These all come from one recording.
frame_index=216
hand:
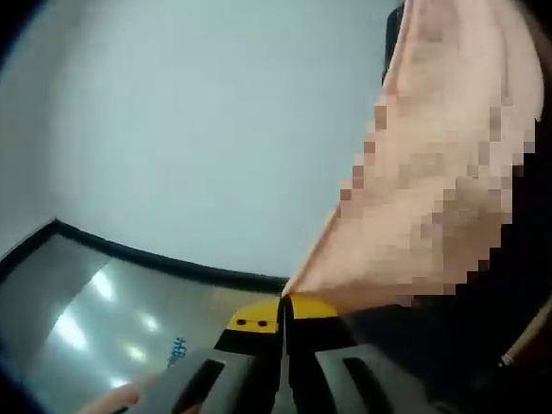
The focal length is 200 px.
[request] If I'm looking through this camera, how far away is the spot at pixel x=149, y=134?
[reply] Approx. 59 cm.
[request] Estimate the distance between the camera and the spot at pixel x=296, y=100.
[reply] Approx. 60 cm.
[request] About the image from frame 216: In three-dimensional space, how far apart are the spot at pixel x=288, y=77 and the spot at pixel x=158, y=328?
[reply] Approx. 91 cm.
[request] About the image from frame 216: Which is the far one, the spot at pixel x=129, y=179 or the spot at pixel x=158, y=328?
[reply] The spot at pixel x=129, y=179.
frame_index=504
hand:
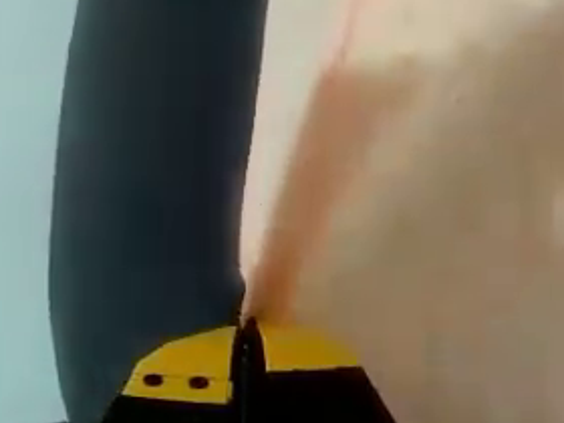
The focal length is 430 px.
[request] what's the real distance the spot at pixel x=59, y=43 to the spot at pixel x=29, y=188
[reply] Approx. 15 cm.
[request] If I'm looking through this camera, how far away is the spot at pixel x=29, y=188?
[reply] Approx. 38 cm.
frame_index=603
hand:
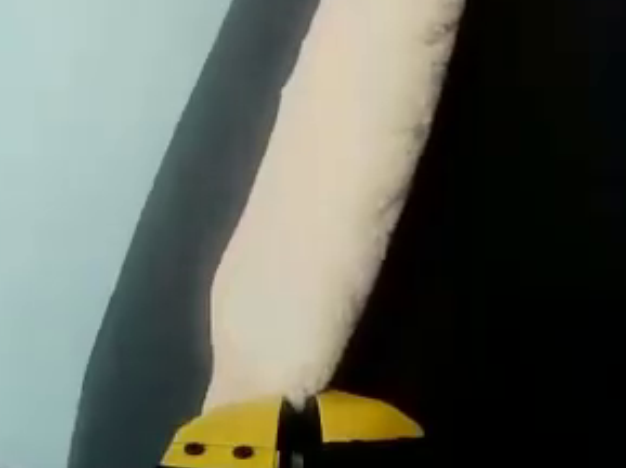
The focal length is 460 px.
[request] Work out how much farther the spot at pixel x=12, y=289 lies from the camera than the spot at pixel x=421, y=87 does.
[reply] Approx. 35 cm.
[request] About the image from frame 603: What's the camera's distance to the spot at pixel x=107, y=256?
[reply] Approx. 55 cm.
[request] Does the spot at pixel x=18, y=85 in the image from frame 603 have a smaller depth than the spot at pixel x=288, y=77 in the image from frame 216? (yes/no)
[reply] Yes.
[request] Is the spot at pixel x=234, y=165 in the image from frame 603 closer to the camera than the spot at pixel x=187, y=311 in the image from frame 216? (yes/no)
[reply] Yes.
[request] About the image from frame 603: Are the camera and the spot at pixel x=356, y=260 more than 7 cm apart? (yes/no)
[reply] Yes.
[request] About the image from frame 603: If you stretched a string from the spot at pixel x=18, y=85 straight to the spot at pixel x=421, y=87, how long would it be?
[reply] Approx. 53 cm.
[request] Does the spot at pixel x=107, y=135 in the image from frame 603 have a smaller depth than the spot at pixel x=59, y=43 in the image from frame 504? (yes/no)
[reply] No.
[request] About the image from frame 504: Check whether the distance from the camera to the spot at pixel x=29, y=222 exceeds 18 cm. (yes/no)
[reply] Yes.
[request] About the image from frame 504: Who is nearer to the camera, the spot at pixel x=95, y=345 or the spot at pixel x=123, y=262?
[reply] The spot at pixel x=123, y=262.
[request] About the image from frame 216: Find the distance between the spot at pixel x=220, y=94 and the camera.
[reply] Approx. 57 cm.
